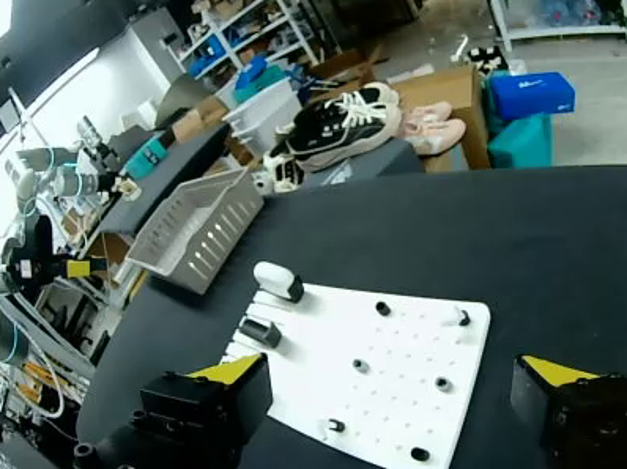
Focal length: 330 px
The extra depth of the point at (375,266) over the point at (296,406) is 75mm.
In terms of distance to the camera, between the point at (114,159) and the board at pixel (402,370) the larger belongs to the point at (114,159).
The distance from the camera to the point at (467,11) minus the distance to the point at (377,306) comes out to 3143mm.
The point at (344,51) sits 3501mm from the camera.
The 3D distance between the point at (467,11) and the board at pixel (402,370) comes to 4892mm.
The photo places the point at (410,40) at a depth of 3521mm.
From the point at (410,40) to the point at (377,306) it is 4212mm.
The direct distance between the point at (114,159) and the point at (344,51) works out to 2849mm.
